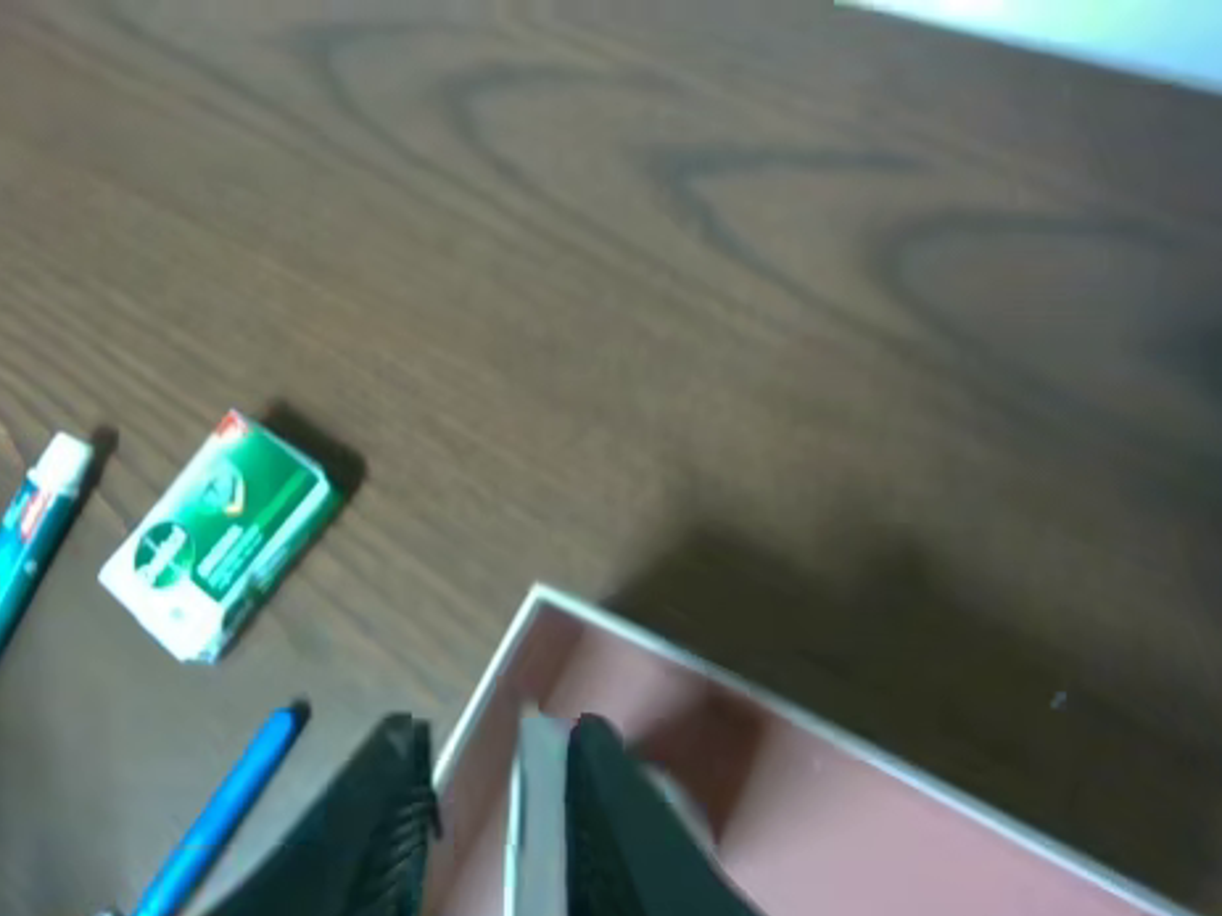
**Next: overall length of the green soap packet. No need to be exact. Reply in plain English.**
9 cm, roughly.

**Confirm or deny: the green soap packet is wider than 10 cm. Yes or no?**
no

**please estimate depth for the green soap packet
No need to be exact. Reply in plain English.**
The depth is 33 cm.

